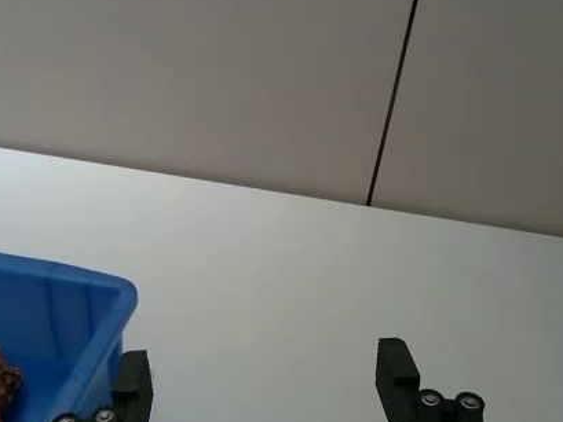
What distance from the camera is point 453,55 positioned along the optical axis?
0.461m

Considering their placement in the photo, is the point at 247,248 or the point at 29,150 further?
the point at 29,150

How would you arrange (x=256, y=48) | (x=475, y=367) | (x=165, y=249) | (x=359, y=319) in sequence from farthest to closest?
1. (x=256, y=48)
2. (x=165, y=249)
3. (x=359, y=319)
4. (x=475, y=367)

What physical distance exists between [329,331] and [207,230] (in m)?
0.147

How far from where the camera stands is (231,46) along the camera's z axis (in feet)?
1.581

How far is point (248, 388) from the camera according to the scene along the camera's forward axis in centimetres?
33.5

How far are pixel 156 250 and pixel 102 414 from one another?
0.298 m

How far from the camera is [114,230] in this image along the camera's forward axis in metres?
0.454

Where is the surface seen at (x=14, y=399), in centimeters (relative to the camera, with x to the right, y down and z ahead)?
(-15.3, 10.8, 29.7)

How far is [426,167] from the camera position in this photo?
20.24 inches

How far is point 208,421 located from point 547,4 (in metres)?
0.394

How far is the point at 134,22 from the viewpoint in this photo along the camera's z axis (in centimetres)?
48.1

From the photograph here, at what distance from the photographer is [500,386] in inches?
14.22

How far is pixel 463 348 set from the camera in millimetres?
388

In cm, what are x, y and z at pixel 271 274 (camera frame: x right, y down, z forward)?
(-0.8, 5.1, 43.2)

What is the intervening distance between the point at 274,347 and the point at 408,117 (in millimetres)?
246

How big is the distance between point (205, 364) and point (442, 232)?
26.7cm

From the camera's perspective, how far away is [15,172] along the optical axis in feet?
1.678

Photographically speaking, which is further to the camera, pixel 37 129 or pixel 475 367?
pixel 37 129

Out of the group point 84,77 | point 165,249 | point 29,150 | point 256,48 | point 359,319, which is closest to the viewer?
point 359,319

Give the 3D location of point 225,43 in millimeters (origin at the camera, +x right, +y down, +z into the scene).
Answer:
(-50, -149, 481)

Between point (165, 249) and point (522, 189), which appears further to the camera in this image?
point (522, 189)

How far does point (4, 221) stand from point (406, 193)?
0.365 metres
